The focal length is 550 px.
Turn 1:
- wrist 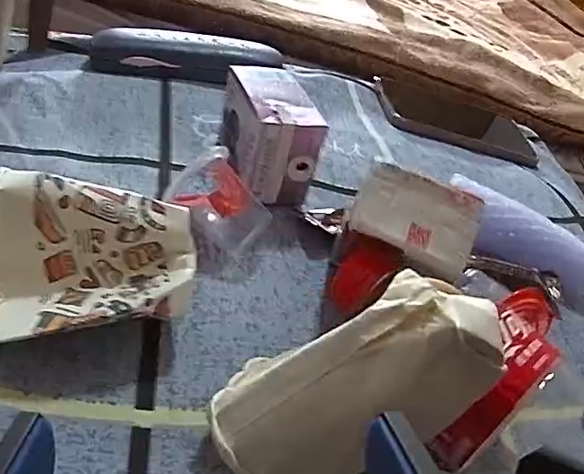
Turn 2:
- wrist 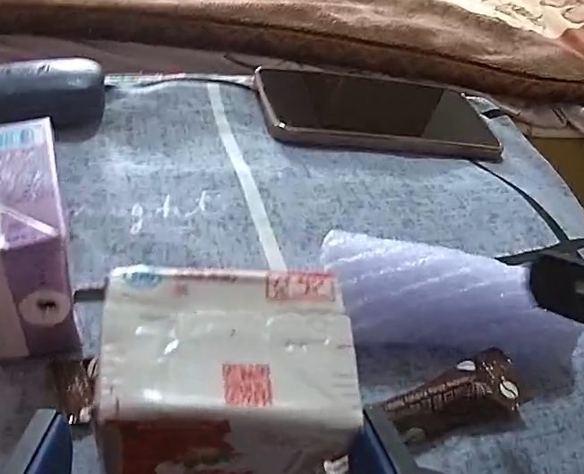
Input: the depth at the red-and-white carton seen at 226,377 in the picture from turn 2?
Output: Around 9.9cm.
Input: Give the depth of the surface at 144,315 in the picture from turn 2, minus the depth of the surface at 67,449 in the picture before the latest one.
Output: -5.8cm.
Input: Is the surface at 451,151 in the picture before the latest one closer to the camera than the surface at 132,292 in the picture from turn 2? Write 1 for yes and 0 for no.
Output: 0
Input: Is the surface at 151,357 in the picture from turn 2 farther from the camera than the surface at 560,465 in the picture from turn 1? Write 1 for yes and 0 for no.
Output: 0
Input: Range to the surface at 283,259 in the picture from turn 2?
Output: Around 22.8cm.
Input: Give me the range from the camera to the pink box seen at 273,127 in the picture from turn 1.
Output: Around 26.7cm.
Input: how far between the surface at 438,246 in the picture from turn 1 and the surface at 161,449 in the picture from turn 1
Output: Around 12.7cm.
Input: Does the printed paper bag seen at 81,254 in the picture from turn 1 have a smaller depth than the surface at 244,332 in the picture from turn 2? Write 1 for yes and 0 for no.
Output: 0
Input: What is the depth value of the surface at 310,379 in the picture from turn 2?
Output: Around 10.3cm.
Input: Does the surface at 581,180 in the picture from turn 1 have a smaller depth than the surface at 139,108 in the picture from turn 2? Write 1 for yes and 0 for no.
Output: 0
